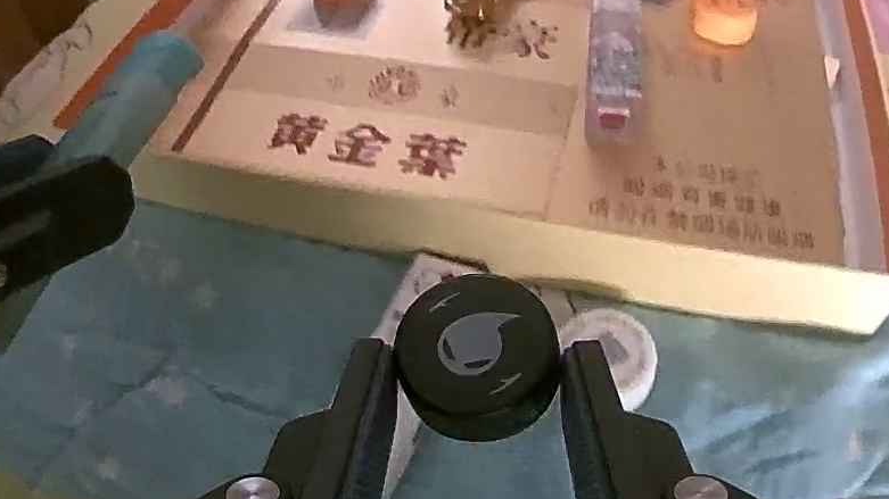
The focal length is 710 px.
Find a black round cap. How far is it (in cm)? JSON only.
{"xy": [474, 346], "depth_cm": 12.0}
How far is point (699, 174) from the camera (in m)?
0.24
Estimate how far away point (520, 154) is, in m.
0.25
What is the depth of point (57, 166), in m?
0.12
